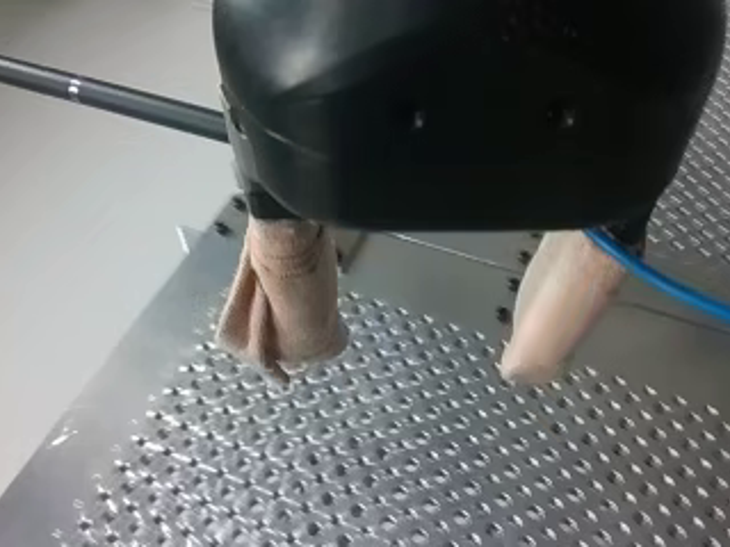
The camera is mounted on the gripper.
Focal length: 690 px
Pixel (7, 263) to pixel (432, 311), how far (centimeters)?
35.0 cm
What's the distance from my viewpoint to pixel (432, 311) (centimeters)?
51.3 cm
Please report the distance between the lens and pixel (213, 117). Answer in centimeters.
69.7 cm
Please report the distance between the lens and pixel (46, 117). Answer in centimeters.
71.3 cm
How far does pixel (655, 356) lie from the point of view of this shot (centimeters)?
47.7 cm
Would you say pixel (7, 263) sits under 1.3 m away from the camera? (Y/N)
Y
